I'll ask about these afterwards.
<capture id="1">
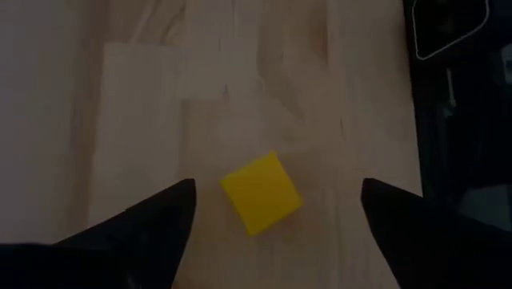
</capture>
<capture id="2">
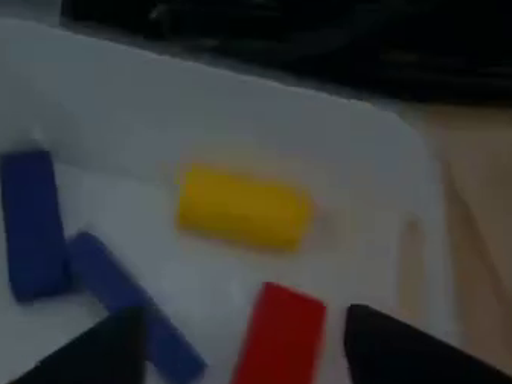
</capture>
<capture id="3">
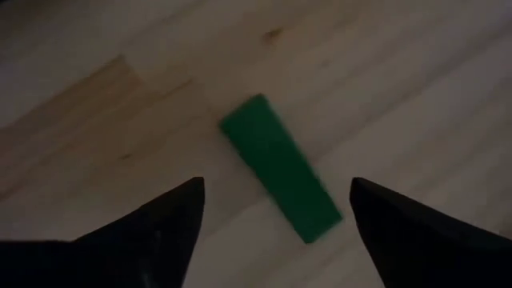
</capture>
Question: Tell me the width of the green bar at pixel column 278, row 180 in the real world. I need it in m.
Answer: Looks like 0.025 m.

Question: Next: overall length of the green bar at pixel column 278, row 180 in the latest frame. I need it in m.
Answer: Around 0.080 m long.

